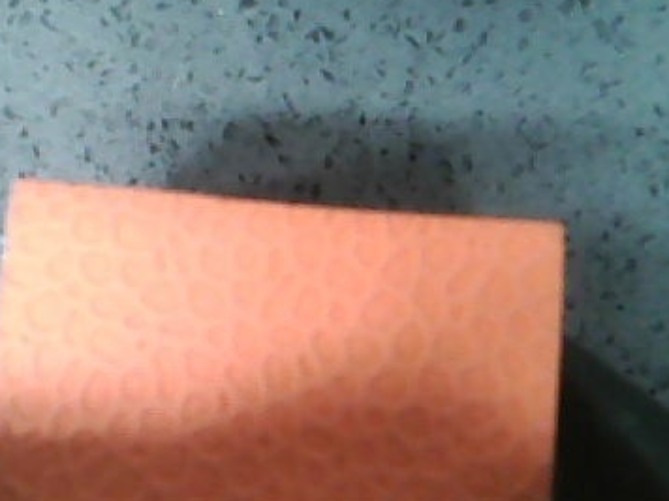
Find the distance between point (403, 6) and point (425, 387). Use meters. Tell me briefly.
Measured point to point, point (403, 6) and point (425, 387) are 0.083 metres apart.
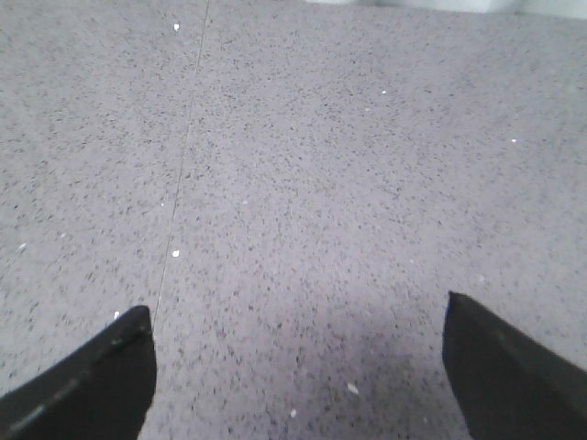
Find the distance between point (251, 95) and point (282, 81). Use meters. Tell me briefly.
Measured point to point, point (251, 95) and point (282, 81) are 0.033 metres apart.
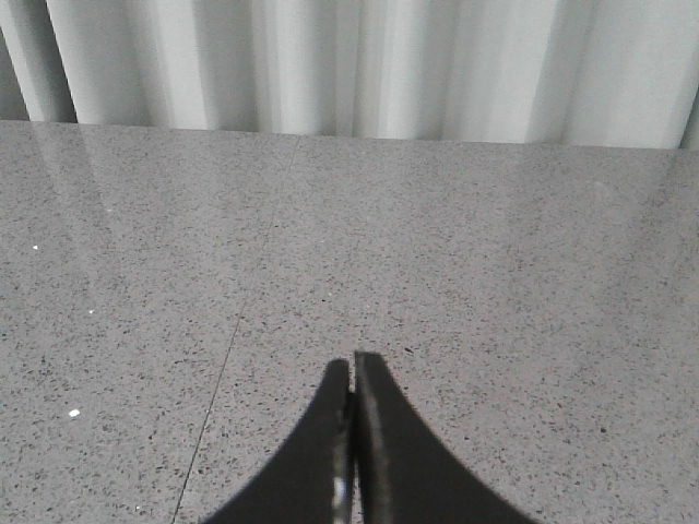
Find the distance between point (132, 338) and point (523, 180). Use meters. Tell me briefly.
Measured point to point, point (132, 338) and point (523, 180) are 0.425 metres apart.
